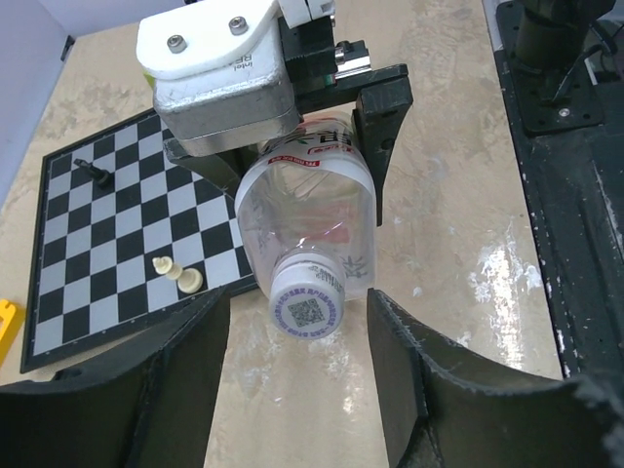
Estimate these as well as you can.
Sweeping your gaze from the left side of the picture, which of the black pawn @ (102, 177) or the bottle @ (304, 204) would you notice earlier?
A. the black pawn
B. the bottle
A

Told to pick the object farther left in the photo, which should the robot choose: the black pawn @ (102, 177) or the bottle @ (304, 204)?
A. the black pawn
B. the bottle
A

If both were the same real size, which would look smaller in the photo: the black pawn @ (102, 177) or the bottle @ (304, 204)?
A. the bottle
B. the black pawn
B

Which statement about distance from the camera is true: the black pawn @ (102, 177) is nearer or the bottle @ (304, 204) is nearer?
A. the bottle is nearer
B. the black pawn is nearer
A

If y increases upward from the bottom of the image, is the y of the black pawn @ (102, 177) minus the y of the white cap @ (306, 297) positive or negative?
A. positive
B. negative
A

